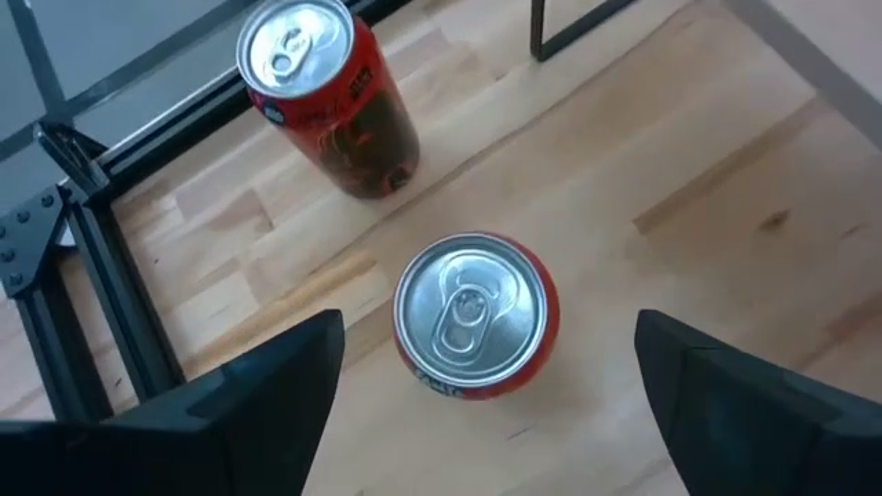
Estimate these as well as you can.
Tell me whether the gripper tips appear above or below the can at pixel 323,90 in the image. The gripper tips appear below the can at pixel 323,90 in the image.
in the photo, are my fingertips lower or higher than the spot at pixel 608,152 In the photo, the fingertips appear lower than the spot at pixel 608,152.
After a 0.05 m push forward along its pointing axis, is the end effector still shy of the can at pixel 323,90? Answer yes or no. yes
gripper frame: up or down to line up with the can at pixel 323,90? Move the gripper up.
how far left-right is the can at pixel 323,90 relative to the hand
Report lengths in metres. Best guess: 0.062 m to the left.
